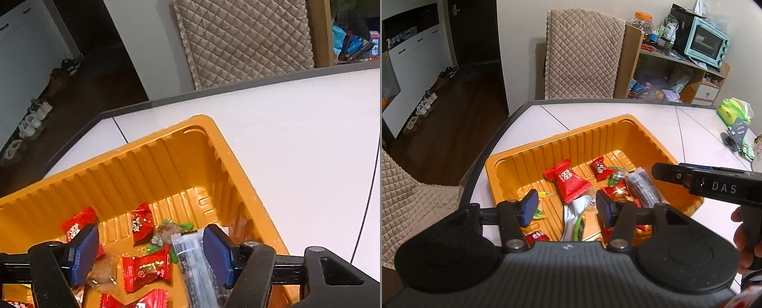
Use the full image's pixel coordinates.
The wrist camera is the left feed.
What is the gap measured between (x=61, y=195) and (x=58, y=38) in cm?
291.1

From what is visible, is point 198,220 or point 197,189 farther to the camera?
point 197,189

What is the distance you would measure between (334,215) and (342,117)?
0.453 ft

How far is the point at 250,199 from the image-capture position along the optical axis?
0.679 feet

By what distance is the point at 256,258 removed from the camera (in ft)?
0.287

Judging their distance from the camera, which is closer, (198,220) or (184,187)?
(198,220)

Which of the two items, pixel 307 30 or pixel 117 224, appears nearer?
pixel 117 224

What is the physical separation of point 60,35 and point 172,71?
77.81 inches

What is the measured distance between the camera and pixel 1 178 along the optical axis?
1811mm

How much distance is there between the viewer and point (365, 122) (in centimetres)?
31.2

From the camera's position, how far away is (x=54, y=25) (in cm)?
258.1

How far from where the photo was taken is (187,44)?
0.956 metres

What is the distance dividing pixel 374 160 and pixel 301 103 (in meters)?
0.128

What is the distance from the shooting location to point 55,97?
2.445 meters

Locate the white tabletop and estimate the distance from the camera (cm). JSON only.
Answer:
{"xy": [332, 170], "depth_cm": 28.2}

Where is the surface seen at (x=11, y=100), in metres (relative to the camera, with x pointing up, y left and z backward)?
(0.437, 1.395, -2.036)

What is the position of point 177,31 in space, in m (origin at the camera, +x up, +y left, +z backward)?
(0.521, 0.041, -1.197)

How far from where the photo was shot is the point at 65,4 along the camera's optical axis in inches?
100.00

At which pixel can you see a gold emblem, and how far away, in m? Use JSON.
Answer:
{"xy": [146, 272], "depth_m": 0.237}
